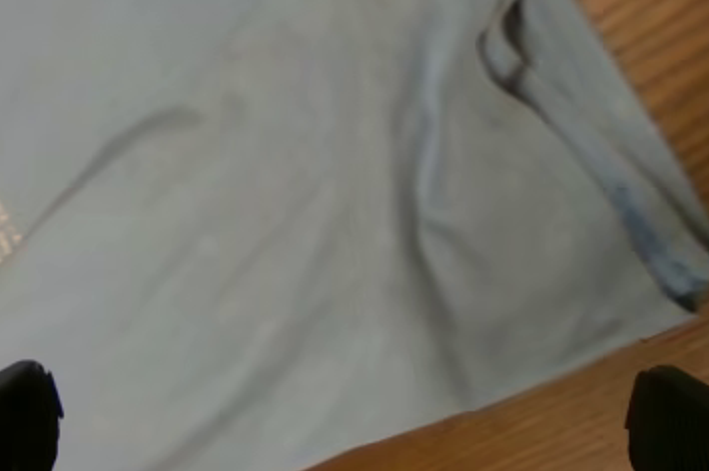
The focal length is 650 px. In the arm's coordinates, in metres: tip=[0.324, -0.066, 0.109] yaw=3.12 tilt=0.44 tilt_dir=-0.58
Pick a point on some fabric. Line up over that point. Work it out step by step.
Fabric: at (184, 130)
Spot straight below the gripper: (484, 202)
Offset right in the picture ≈ -0.112 m
Offset up in the picture ≈ 0.015 m
Picture right, in the arm's axes = (cos(yaw), sin(yaw)) = (cos(3.12), sin(3.12)) = (-1.000, 0.022)
Picture up, in the arm's axes = (-sin(yaw), cos(yaw)) = (-0.022, -1.000)
Move = offset right × picture right + offset up × picture up = -0.112 × (-1.000, 0.022) + 0.015 × (-0.022, -1.000) = (0.112, -0.017) m
Goal = tip + move = (0.324, -0.066) + (0.112, -0.017) = (0.436, -0.083) m
Distance to move = √(0.112² + (-0.017)²) = 0.113 m
Lined up before moving (within 0.02 m)? 0.113 ≥ 0.02, so no
